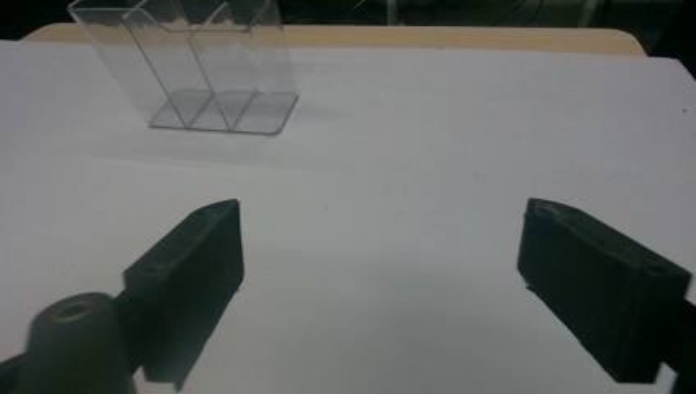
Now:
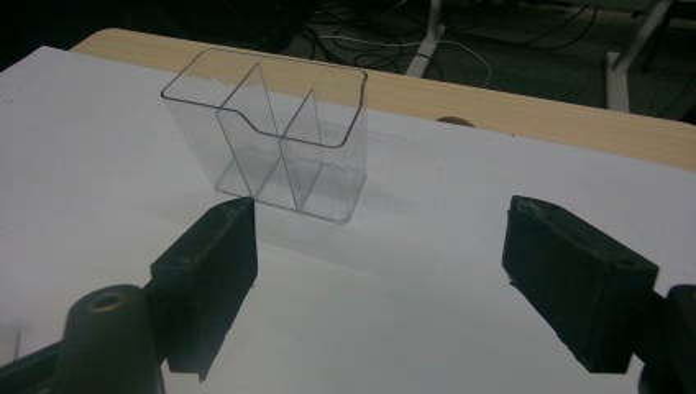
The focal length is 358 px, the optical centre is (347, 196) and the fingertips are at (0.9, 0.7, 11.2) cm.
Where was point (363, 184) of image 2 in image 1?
[294, 103]
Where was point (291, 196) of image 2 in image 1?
[222, 120]
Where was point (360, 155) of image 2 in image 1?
[283, 71]
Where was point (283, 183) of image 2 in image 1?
[214, 112]
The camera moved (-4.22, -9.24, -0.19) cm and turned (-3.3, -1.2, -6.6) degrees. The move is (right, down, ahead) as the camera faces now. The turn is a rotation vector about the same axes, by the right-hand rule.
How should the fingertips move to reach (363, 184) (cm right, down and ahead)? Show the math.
Match in image 1: (294, 103)
Lens distortion: small
Without the rotation = (294, 103) rotated by (3.3, 1.2, 6.6) degrees = (313, 76)
Disparity in y = 76 - 184 = -108 px
Pixels from centre = 76 - 196 = -120 px
Depth = (focal length * move down - pixels from centre * move ahead) / disparity = (358 * (-9.24) - (-120) * (-0.19)) / (-108) = (-3307.92 - 22.8) / (-108) = -3330.72 / (-108) = 30.8 cm
Right of the camera = (x - centre x) * depth / focal length = (363 - 347) * 30.8 / 358 = 1.4 cm
Down from the camera = (y - centre y) * depth / focal length = (184 - 196) * 30.8 / 358 = -1.0 cm
Offset = (right, down, depth) - fingertips = (1.4, -1.0, 30.8) - (0.9, 0.7, 11.2) = (0.5, -1.7, 19.6) cm
Between the fingers? no
